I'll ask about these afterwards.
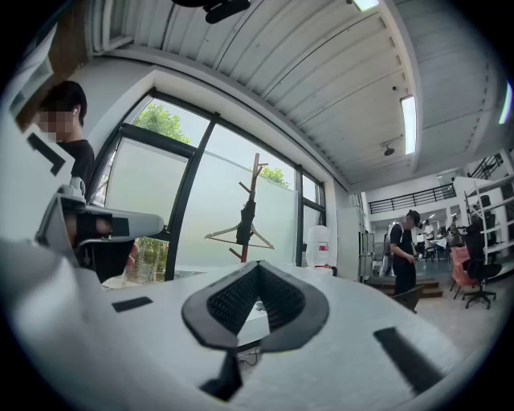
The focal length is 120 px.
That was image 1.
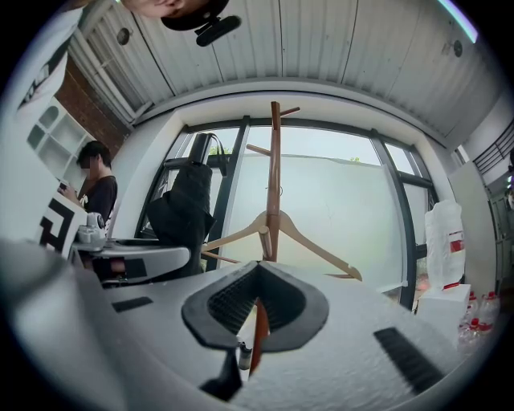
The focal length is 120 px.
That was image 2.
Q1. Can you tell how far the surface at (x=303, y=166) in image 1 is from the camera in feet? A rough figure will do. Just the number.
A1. 8

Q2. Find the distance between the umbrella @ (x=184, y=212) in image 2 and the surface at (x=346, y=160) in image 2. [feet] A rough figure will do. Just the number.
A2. 5

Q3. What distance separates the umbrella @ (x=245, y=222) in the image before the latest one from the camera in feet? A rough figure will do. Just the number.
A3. 2

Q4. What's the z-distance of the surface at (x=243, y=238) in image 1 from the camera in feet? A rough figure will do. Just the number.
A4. 2

